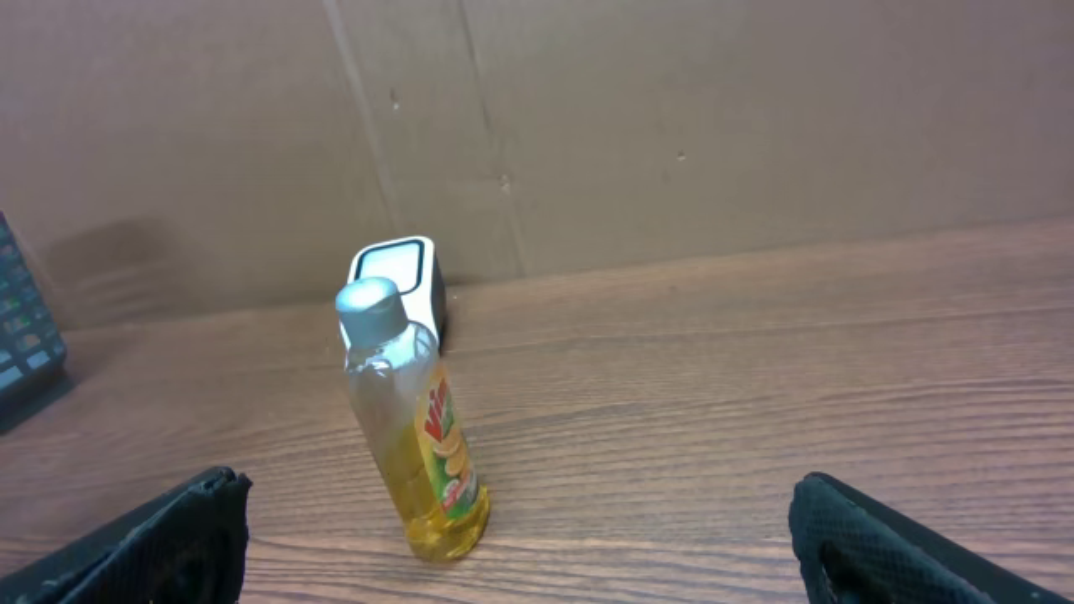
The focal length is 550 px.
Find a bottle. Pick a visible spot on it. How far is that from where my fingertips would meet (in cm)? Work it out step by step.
Where the fingertips would meet: pixel (530, 499), depth ≈ 9.5 cm
Bottle: pixel (400, 393), depth ≈ 26.5 cm
Ahead = object depth − fingertip depth = 26.5 − 9.5 = 17.0 cm
Right of the fingertips ≈ -6.4 cm
Down from the fingertips ≈ 1.1 cm
Total distance = √(ahead² + right² + down²) = √(17.0² + (-6.4)² + 1.1²) = 18.2 cm
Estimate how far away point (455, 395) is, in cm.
46.3
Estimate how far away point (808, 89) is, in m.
0.511
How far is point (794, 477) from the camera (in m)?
0.314
